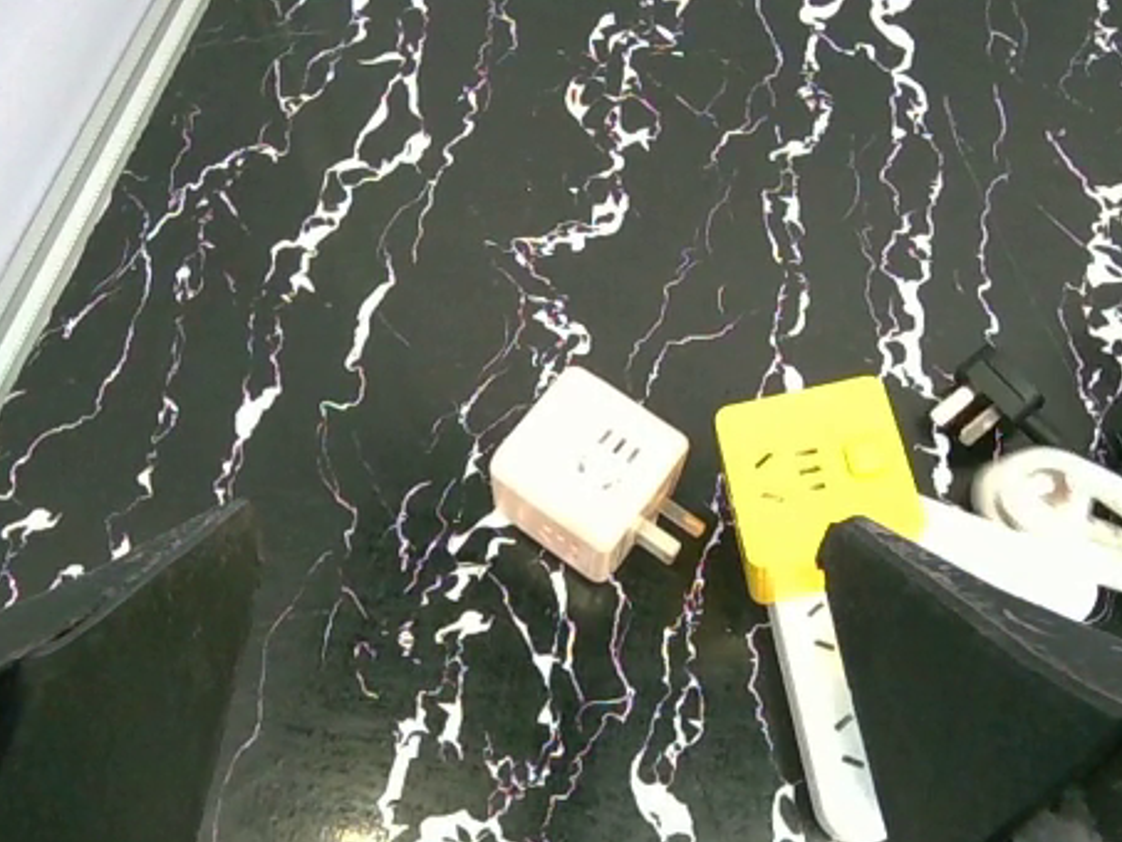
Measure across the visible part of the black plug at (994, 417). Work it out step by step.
Physical size: about 3.6 cm
Opposite edges: (967, 445), (1028, 384)
Size in pixels = sqrt((1028 - 967)^2 + (445 - 384)^2) = 86 px
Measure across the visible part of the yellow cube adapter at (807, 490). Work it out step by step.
Physical size: about 6.0 cm
Opposite edges: (735, 507), (911, 467)
Size in pixels = sqrt((911 - 735)^2 + (507 - 467)^2) = 180 px
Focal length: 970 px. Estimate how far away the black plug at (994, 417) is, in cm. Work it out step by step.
Depth = focal length * physical size / size in pixels = 970 * 3.6 / 86 = 40.6 cm
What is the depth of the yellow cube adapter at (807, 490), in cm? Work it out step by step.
Depth = focal length * physical size / size in pixels = 970 * 6.0 / 180 = 32.3 cm
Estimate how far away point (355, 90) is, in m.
0.510
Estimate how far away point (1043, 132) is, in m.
0.505
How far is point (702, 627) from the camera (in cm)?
39.2
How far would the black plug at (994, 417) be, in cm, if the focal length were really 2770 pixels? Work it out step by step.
Depth = focal length * physical size / size in pixels = 2770 * 3.6 / 86 = 116.0 cm
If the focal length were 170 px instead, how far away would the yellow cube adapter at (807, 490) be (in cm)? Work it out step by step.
Depth = focal length * physical size / size in pixels = 170 * 6.0 / 180 = 5.7 cm
